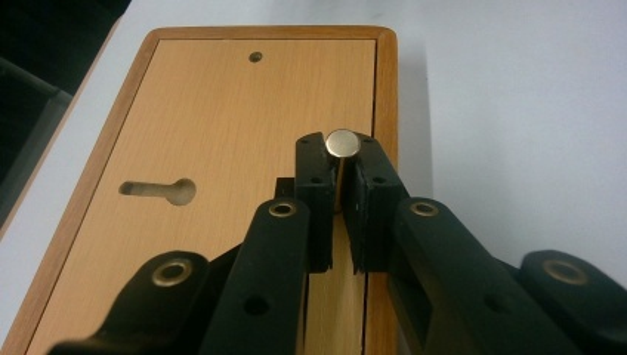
From the viewpoint of this photo, the thin metal pin at pixel (343, 144) is 9.3 cm away.
The distance between the lens and point (77, 18) is 99.6 cm.
The distance from the thin metal pin at pixel (343, 144) to point (99, 80) is 42.4 cm.
The straight-line distance between point (367, 145) and point (397, 204) is 2.5 cm.
Between point (400, 204) and point (48, 31), the lens is nearest to point (400, 204).
Out of point (284, 153) and point (99, 80), the one further from the camera is point (99, 80).
From point (284, 153) to point (48, 31) it is 125.6 cm.
